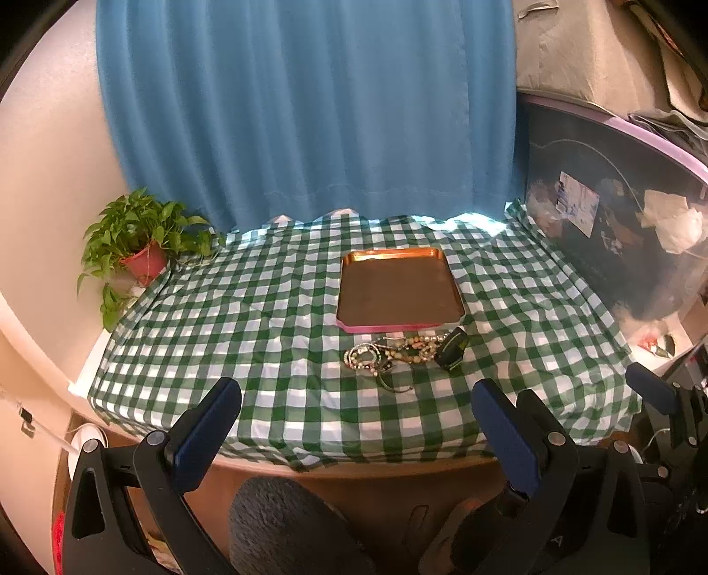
[request] Can you tell how far the point at (185, 275) is from the camera?
a) 0.713 m b) 1.301 m c) 0.214 m d) 0.390 m
[reply] a
[request] Which sits in front relative to the camera, the point at (571, 343) or the point at (121, 278)?
a) the point at (121, 278) b) the point at (571, 343)
[reply] b
[request] Any idea how far the point at (571, 343) is from the point at (498, 348)?
a) 0.386 m b) 0.184 m
[reply] b
